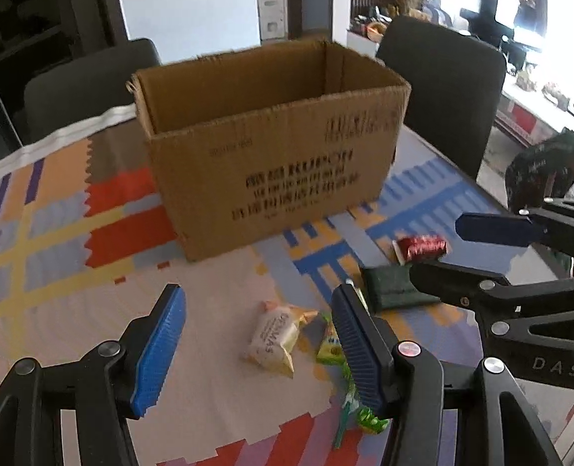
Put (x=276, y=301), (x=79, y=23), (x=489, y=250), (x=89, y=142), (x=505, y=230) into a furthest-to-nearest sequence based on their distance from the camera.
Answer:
(x=79, y=23)
(x=89, y=142)
(x=489, y=250)
(x=276, y=301)
(x=505, y=230)

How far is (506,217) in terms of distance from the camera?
0.147 metres

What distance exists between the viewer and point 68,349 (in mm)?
225

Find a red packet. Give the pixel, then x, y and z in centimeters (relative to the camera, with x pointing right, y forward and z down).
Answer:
(422, 247), at (13.7, 28.8, 1.6)

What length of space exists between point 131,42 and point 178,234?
60.9 centimetres

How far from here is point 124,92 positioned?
0.593 metres

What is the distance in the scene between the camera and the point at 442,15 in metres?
2.526

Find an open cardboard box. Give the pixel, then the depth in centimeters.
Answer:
[277,168], 24.4 centimeters

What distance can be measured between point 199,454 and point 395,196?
0.341 meters

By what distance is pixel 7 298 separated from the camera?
0.812 feet

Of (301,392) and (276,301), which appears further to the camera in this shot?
(276,301)

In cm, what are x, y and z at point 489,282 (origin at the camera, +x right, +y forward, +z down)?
(8.5, 10.8, 2.2)

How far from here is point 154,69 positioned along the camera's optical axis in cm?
26.0

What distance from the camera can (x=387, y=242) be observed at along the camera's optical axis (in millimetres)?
316

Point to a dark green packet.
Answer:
(392,290)

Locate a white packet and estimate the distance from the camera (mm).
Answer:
(275, 339), 222 mm

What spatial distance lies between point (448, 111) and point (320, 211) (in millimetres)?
578

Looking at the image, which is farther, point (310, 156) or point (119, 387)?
point (310, 156)

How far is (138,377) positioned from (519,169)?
72.8 cm

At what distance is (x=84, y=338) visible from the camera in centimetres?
23.5

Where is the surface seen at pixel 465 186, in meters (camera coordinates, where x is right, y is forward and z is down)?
(0.252, 0.374, -0.060)
